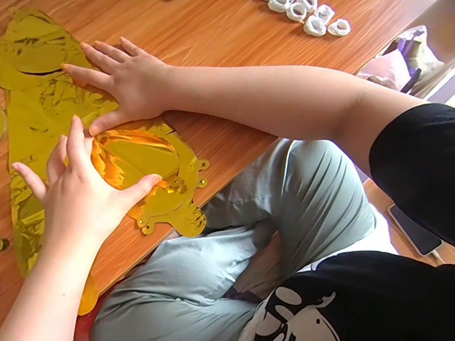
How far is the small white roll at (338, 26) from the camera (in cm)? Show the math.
Edges: (327, 28), (350, 28)
Real size ≈ 3.7 cm
Size in pixels = 350 − 327 = 23 px
Focal length ≈ 240 px
Depth = focal length × real size ÷ size in pixels = 240 × 3.7 ÷ 23 = 38.6 cm
